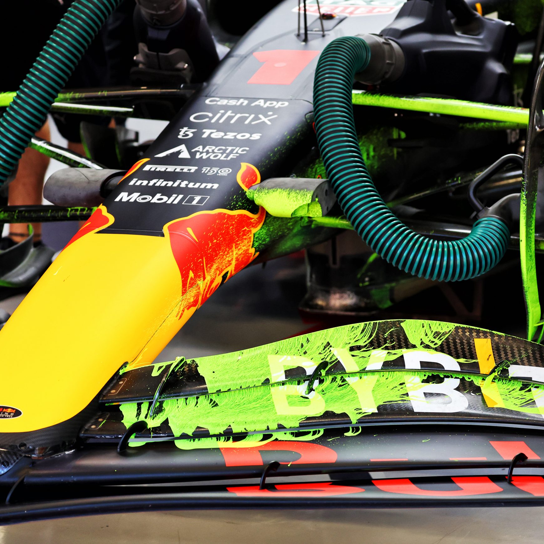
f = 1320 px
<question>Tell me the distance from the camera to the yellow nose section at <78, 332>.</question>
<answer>Looks like 7.4 feet.</answer>
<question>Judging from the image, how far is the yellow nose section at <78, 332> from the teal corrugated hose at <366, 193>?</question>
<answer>Roughly 2.0 feet in a straight line.</answer>
